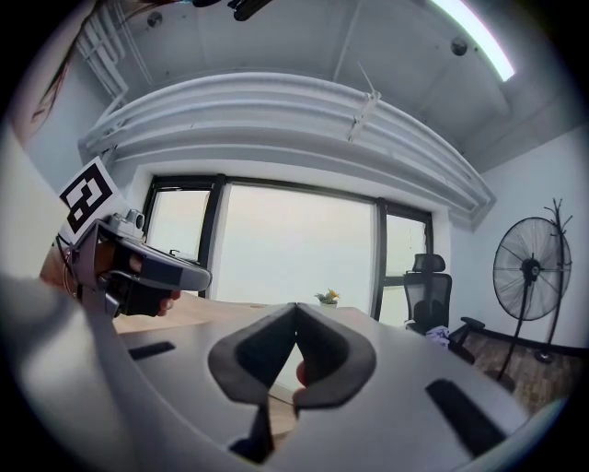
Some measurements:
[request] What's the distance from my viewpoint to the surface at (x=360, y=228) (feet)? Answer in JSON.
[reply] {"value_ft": 4.7}
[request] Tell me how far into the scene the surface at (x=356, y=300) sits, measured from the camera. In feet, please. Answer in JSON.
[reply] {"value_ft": 4.3}
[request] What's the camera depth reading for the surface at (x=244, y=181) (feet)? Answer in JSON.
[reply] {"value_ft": 4.2}
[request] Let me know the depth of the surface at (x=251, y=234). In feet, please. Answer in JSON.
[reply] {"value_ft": 4.2}
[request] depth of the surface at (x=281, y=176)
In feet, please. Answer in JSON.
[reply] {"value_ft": 4.0}
